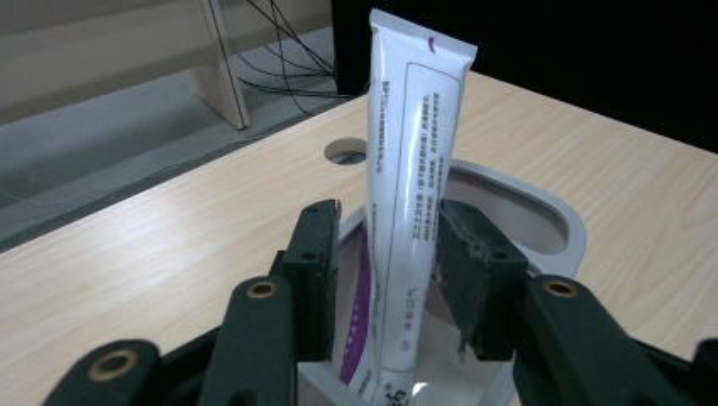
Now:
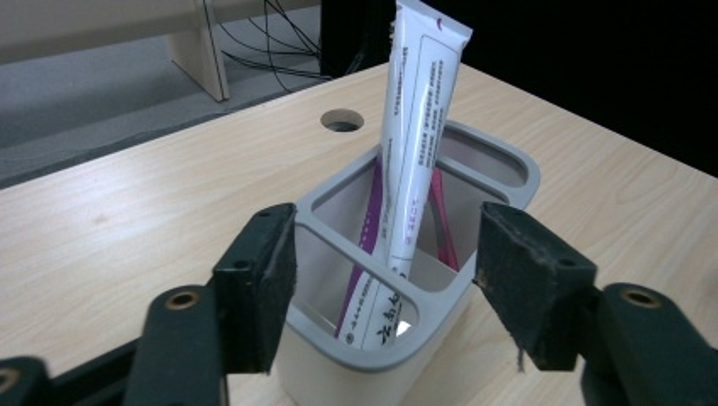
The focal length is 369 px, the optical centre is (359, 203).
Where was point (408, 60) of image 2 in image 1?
[391, 97]
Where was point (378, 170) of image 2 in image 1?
[364, 242]
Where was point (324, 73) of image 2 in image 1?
[341, 92]
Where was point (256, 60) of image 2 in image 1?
[273, 85]
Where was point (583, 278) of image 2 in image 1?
on the gripper
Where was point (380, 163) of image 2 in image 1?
[365, 234]
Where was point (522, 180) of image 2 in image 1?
[562, 237]
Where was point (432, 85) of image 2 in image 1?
[425, 127]
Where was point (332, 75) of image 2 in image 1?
[350, 93]
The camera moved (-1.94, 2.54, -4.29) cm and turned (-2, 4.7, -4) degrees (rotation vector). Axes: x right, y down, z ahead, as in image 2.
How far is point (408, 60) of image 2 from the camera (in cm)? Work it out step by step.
Match in image 1: (391, 97)
Lens distortion: small
Without the rotation = (391, 97) rotated by (2, -4.7, 4) degrees = (369, 85)
Parallax in x = 369 − 408 = -39 px
Pixels from centre = 369 − 359 = 10 px
Depth = (focal length × move right − pixels from centre × move ahead) ÷ parallax = (369 × (-1.94) − 10 × (-4.29)) ÷ (-39) = (-715.86 − (-42.9)) ÷ (-39) = -672.96 ÷ (-39) = 17.3 cm
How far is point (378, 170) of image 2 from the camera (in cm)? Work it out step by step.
Match in image 1: (364, 242)
Lens distortion: small
Without the rotation = (364, 242) rotated by (2, -4.7, 4) degrees = (331, 228)
Parallax in y = 228 − 170 = 58 px
Pixels from centre = 228 − 203 = 25 px
Depth = (focal length × move down − pixels from centre × move ahead) ÷ parallax = (369 × 2.54 − 25 × (-4.29)) ÷ 58 = (937.26 − (-107.25)) ÷ 58 = 1044.51 ÷ 58 = 18.0 cm
